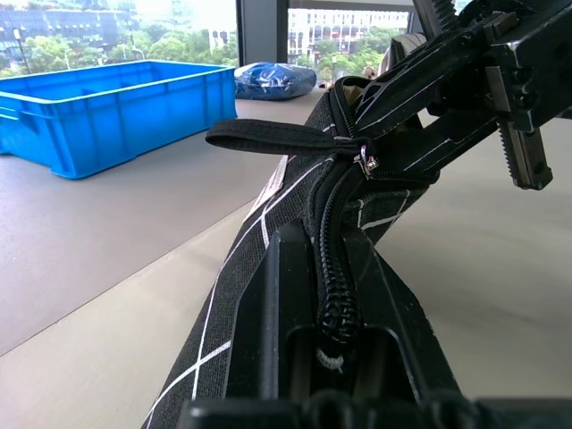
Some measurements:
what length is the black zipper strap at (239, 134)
About 4.7 cm.
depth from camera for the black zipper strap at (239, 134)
About 10.9 cm.
